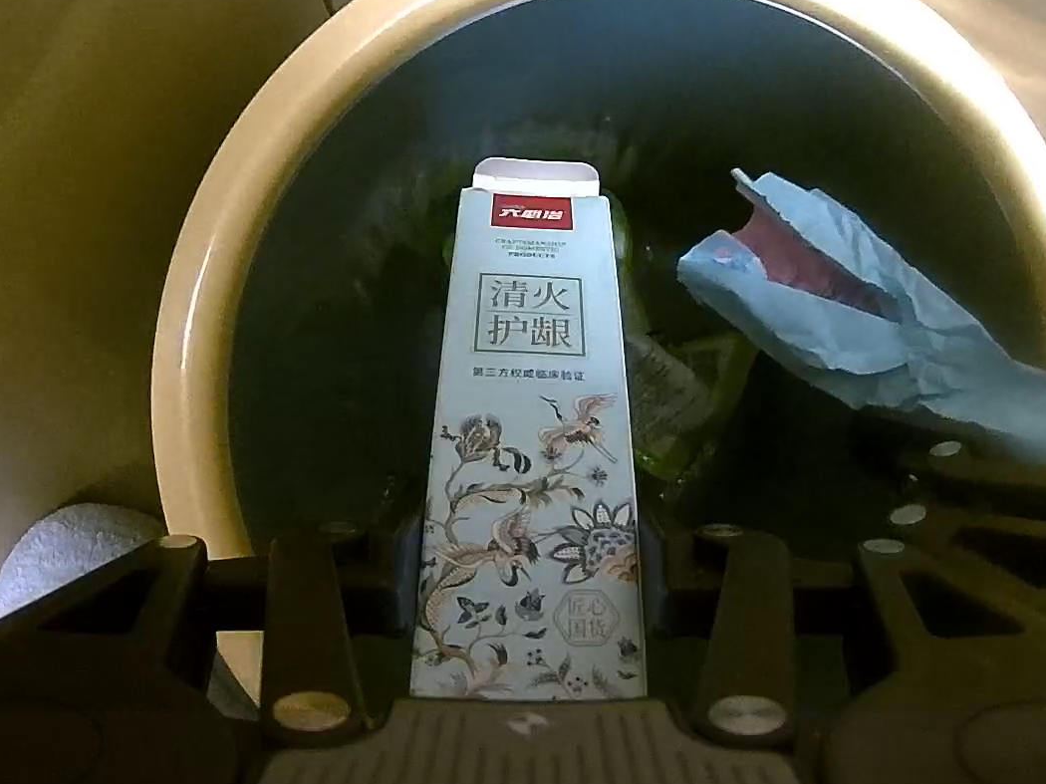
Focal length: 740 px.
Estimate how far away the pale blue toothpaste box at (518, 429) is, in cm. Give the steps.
Physical span: about 3.6 cm
Edge pixels: (432, 429), (631, 429)
Span in the image = 631 - 432 = 199 px
Distance from the camera = focal length * physical span / span in the image = 740 * 3.6 / 199 = 13.4 cm
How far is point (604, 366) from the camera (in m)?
0.14
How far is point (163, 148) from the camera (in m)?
0.20
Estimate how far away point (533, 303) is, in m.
0.15
